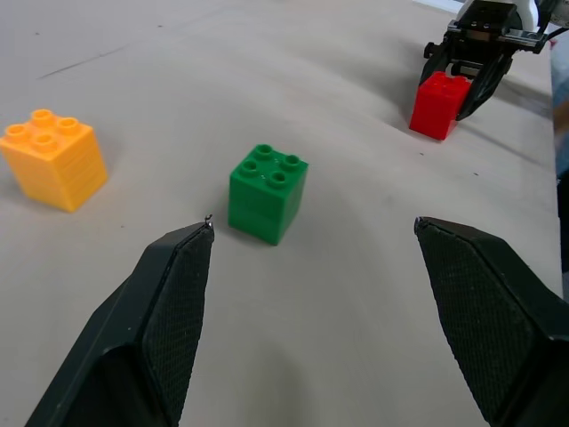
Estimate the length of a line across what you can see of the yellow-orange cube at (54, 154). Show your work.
Physical size ~ 4.9 cm
Edge pixels: (32, 113), (81, 203)
Size in the image = sqrt((81 - 32)**2 + (203 - 113)**2) = 102 px
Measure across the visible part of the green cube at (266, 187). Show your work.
Physical size ~ 4.6 cm
Edge pixels: (247, 232), (281, 153)
Size in the image = sqrt((281 - 247)**2 + (232 - 153)**2) = 86 px
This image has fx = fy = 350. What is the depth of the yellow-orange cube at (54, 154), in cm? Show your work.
Distance = focal length * physical size / size in the image = 350 * 4.9 / 102 = 16.8 cm
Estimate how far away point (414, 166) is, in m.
0.258
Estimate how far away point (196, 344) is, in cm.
8.1
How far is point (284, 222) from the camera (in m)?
0.185
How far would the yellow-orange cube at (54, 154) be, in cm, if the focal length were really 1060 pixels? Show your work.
Distance = focal length * physical size / size in the image = 1060 * 4.9 / 102 = 50.9 cm
